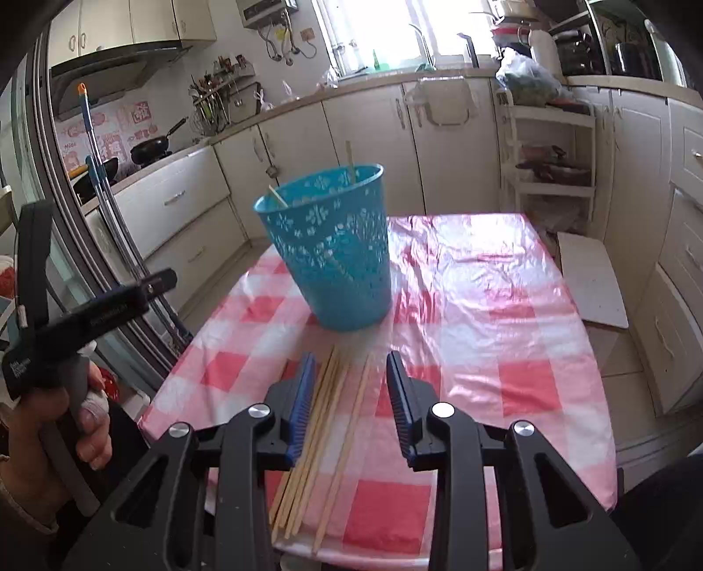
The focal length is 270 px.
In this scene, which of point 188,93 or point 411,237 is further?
point 188,93

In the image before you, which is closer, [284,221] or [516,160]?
[284,221]

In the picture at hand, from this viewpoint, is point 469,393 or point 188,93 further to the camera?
point 188,93

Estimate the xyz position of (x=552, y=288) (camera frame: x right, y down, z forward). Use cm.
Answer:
(24.5, -0.7, 26.3)

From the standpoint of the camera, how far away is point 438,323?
0.918 ft

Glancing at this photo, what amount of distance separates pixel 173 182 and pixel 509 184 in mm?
1496

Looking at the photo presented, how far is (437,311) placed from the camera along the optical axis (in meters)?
0.294

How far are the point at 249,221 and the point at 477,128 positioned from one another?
53.03 inches

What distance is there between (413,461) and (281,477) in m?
0.169

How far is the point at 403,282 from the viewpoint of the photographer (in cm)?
35.1

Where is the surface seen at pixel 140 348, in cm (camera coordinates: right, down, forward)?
(-45.5, 11.7, 44.3)

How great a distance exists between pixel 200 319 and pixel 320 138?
41.33 inches

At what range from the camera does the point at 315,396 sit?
240mm

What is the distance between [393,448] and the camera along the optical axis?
0.604 ft

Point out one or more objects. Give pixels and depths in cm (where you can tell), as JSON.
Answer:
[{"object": "white board", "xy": [589, 281]}, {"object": "white shelf cart", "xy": [549, 154], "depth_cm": 73.9}, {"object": "perforated blue basket", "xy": [334, 255], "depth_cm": 23.8}, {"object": "red-and-white checked table", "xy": [505, 352], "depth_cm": 22.5}]

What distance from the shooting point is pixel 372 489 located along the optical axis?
16.0 cm

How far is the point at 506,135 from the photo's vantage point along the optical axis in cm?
76.3

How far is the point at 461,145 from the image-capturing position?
937 millimetres
